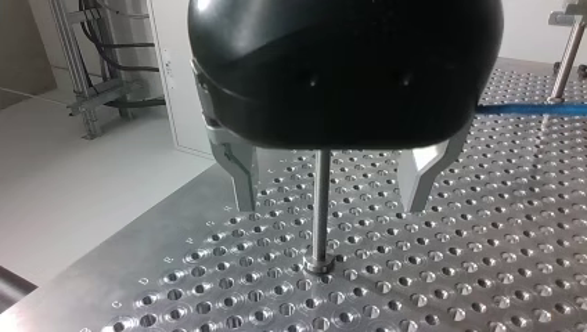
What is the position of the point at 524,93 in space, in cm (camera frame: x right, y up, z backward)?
(27.1, 9.8, -50.4)

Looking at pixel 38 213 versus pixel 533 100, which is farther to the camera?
pixel 38 213

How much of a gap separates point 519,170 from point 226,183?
242 millimetres

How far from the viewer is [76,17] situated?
5.653 ft

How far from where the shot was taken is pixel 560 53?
0.978 m

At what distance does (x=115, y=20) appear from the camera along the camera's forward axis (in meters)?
1.901

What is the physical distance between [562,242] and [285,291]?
185 millimetres

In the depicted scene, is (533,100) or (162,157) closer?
(533,100)

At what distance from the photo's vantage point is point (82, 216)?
144.4 cm

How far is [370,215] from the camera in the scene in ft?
0.982

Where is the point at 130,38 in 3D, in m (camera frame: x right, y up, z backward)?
(-0.762, 0.632, -1.942)

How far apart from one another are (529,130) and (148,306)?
0.381 metres

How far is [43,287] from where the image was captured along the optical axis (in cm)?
24.0

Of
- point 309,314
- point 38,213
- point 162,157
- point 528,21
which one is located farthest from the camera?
point 162,157

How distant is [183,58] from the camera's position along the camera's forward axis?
1.554 meters

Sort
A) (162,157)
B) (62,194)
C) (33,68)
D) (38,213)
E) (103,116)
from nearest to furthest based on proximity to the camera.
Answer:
(38,213) → (62,194) → (162,157) → (103,116) → (33,68)

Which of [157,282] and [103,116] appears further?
[103,116]

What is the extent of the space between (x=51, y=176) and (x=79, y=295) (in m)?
1.651

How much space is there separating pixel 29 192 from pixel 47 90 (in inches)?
41.35

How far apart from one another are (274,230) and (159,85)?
6.161ft

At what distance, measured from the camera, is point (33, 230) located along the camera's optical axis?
4.535 feet

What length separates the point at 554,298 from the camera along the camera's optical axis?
0.235 meters

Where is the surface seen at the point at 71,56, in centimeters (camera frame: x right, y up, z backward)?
(-92.9, 49.3, -174.3)
